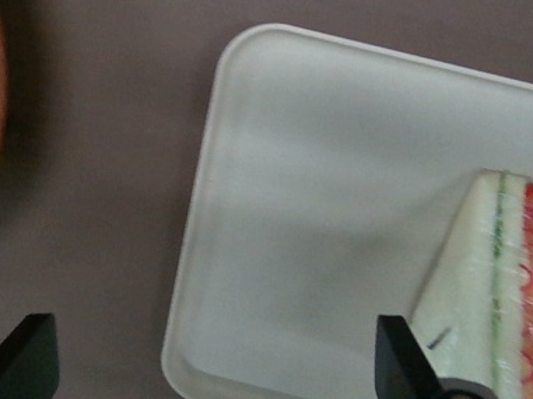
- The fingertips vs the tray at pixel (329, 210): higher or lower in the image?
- lower
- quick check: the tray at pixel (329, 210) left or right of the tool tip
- right
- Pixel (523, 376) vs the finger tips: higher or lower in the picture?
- lower
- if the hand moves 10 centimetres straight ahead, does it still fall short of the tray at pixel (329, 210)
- yes
